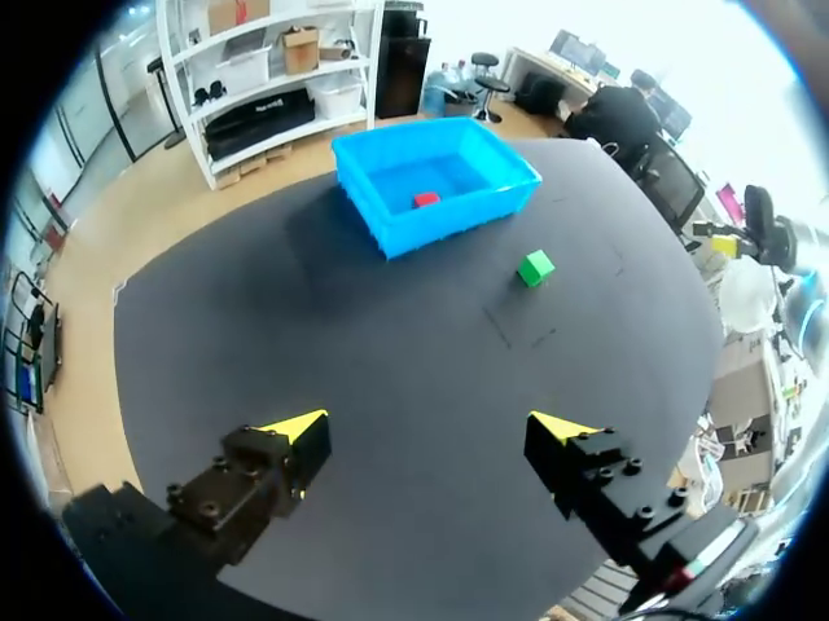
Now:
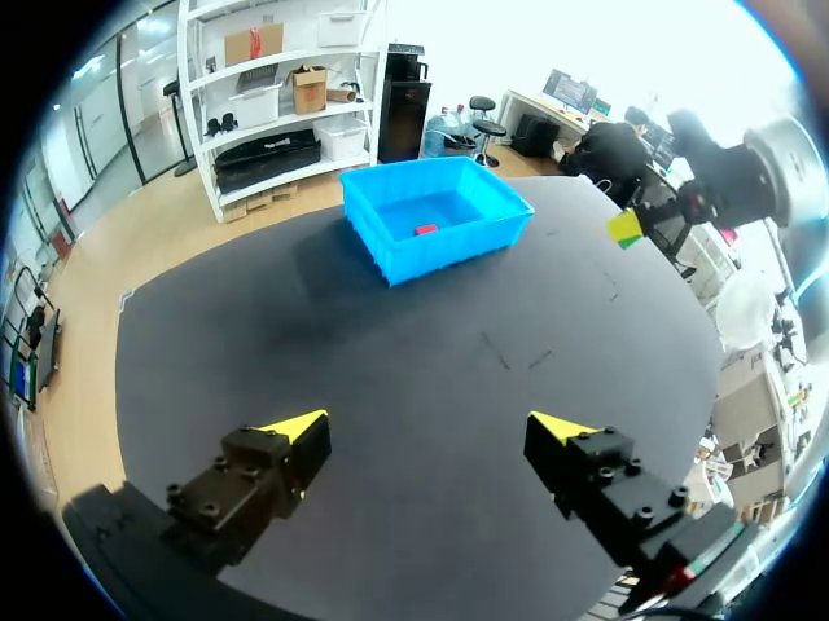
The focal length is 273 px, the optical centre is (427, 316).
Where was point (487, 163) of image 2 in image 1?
[490, 119]
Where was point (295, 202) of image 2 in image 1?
[290, 163]
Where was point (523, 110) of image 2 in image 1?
[528, 68]
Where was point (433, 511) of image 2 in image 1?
[433, 493]
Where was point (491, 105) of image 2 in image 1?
[494, 61]
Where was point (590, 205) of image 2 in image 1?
[597, 171]
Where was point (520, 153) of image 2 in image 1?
[523, 109]
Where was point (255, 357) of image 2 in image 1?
[252, 344]
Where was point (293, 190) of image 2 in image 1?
[287, 151]
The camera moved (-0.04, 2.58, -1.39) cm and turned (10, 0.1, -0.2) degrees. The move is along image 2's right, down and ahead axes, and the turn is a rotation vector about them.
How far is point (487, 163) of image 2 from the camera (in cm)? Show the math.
In image 1: (490, 119)
Lens distortion: too large to triangulate
Estimated depth ≈ 211.8 cm
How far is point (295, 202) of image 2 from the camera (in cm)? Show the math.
In image 1: (290, 163)
Lens distortion: too large to triangulate
Estimated depth ≈ 145.8 cm
